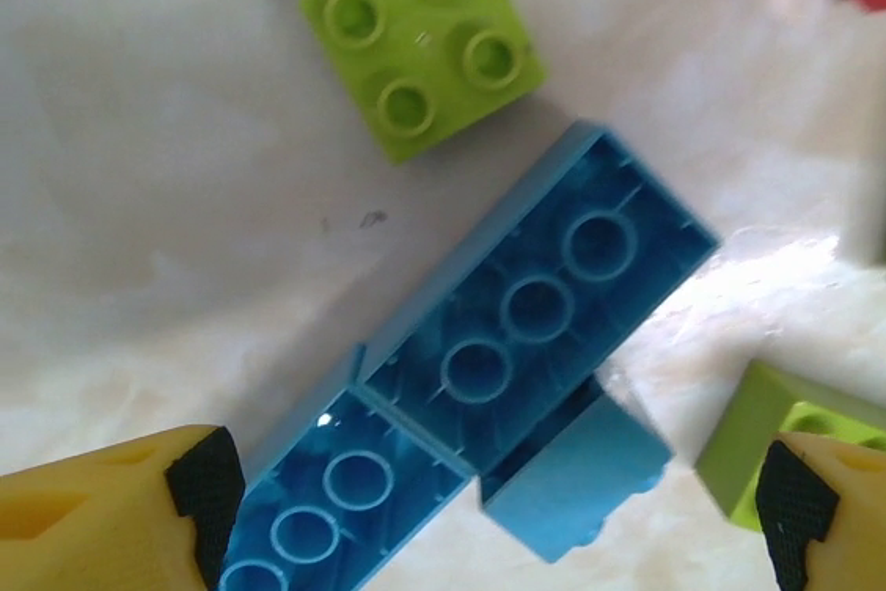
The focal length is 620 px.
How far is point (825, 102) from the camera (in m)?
0.130
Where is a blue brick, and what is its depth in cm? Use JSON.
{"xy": [354, 489], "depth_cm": 12.1}
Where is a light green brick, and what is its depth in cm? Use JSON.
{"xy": [424, 36], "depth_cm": 10.1}
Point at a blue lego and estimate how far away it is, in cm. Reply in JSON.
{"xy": [588, 456], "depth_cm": 11.5}
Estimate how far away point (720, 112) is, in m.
0.129
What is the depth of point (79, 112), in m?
0.119
